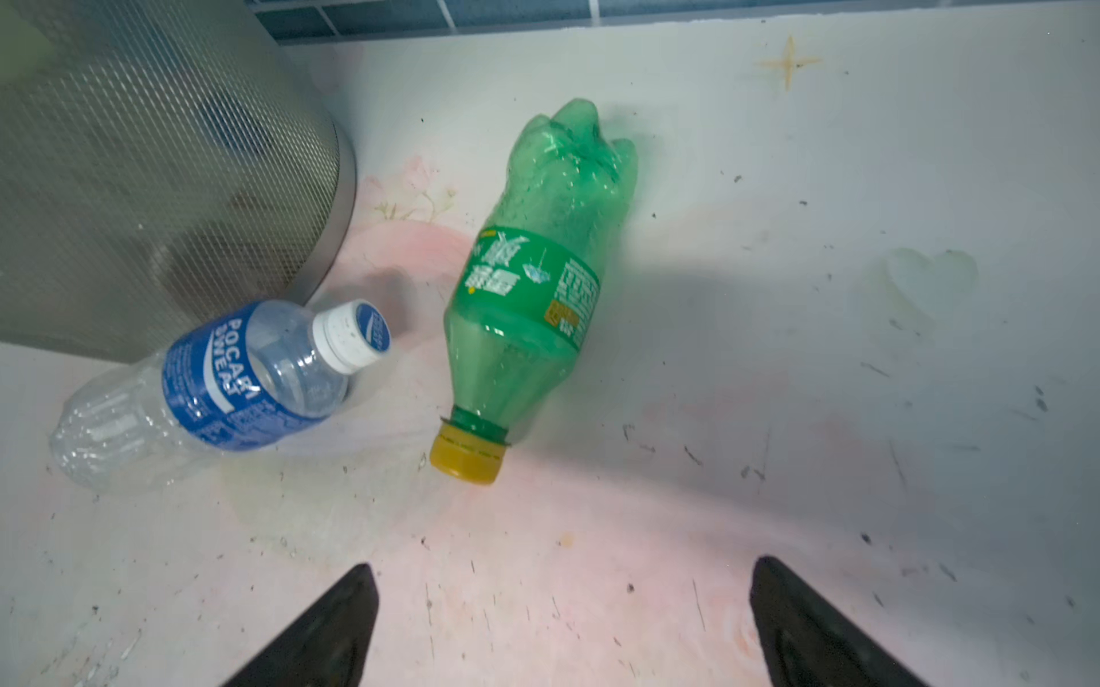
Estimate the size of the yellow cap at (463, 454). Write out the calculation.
Physical size ≈ 2.8 cm
Edges: (433, 443), (499, 468)
Size in pixels = √((499 - 433)² + (468 - 443)²) = 71 px
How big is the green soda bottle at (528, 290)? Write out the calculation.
Physical size ≈ 16.3 cm
Edges: (453, 475), (598, 123)
Size in pixels = √((598 - 453)² + (475 - 123)²) = 381 px
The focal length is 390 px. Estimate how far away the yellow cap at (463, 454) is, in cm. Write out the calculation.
Depth = focal length · physical size / size in pixels = 390 · 2.8 / 71 = 15.4 cm
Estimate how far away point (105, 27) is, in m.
0.14
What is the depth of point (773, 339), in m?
0.18
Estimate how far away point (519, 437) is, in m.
0.20
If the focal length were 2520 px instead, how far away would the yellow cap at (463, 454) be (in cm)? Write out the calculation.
Depth = focal length · physical size / size in pixels = 2520 · 2.8 / 71 = 99.4 cm
